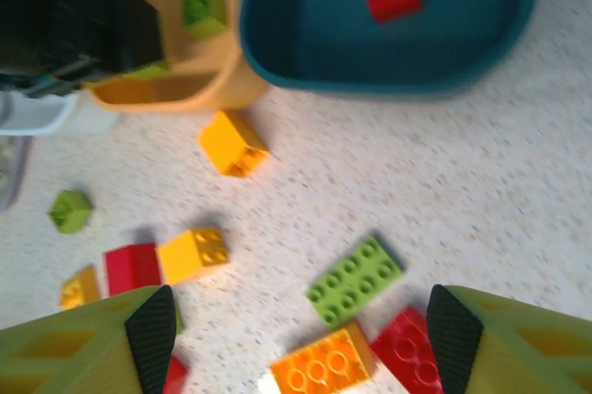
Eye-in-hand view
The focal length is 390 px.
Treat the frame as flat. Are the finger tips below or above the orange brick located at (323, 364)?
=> Above
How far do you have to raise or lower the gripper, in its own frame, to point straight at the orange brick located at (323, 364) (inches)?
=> 5.8 inches down
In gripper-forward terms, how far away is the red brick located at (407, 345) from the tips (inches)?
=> 3.2 inches
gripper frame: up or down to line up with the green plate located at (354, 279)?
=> Down
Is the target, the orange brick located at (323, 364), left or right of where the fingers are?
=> Right
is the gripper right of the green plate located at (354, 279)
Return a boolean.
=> False
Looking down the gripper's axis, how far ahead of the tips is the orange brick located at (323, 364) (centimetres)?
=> 9.1 centimetres
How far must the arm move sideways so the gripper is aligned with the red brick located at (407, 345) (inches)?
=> 2.5 inches to the right
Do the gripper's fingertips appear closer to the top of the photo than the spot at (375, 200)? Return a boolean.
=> False
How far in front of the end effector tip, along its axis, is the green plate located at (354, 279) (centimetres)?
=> 12.2 centimetres
